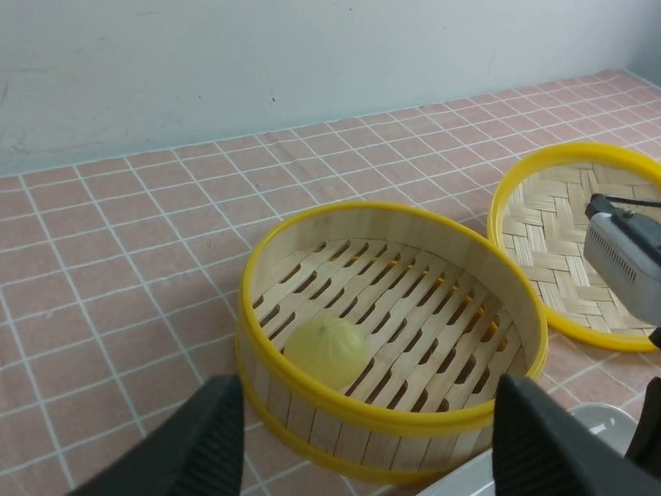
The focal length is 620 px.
**Which is the more faraway one, the spot at x=341, y=132 or the yellow bun near x=326, y=341? Reply in plain English.**
Between the spot at x=341, y=132 and the yellow bun near x=326, y=341, the one lying at greater depth is the spot at x=341, y=132.

**What's the depth of the spot at x=388, y=65 in this frame? Use cm. A rough figure will do. Reply in plain English.**
From the lens, the spot at x=388, y=65 is about 78 centimetres away.

**Compute the depth of the basket near x=328, y=407 in camera coordinates. Use cm. A rough figure will do. Reply in plain English.**
The distance between the lens and the basket near x=328, y=407 is 35 centimetres.

**is the camera less than 68 centimetres away from the spot at x=631, y=337**
yes

**Estimate depth: the spot at x=189, y=472. Use cm. A rough figure will do. Reply in plain English.**
The spot at x=189, y=472 has a depth from the camera of 9 centimetres.

**Find the depth of the spot at x=526, y=388. Use cm. A rough figure will do. Reply in plain English.**
From the lens, the spot at x=526, y=388 is about 11 centimetres away.

**Tell me the distance from the camera to the spot at x=119, y=463. Use cm. A rough figure will do. Reply in plain English.**
From the viewpoint of this photo, the spot at x=119, y=463 is 8 centimetres away.

